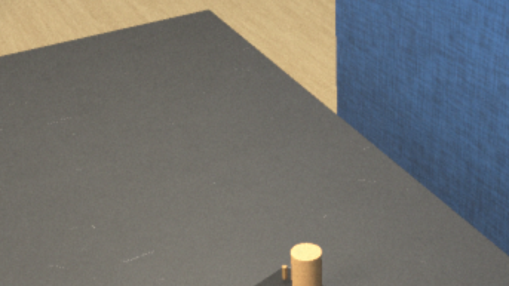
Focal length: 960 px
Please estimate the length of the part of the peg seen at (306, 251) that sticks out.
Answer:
roughly 5.2 centimetres
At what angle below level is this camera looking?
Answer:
roughly 28°
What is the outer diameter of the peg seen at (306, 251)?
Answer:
roughly 3.0 centimetres
